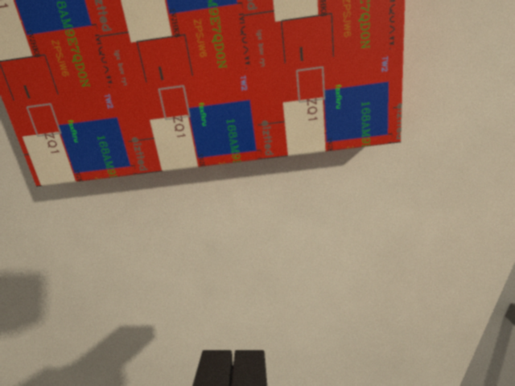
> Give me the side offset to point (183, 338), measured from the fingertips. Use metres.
I'd say 0.041 metres left.
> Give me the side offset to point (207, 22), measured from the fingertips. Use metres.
I'd say 0.012 metres left.
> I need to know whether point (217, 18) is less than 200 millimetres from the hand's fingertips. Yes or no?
Yes
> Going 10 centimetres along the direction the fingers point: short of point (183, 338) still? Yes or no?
No
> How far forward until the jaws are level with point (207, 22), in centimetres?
That'd be 5.7 centimetres.
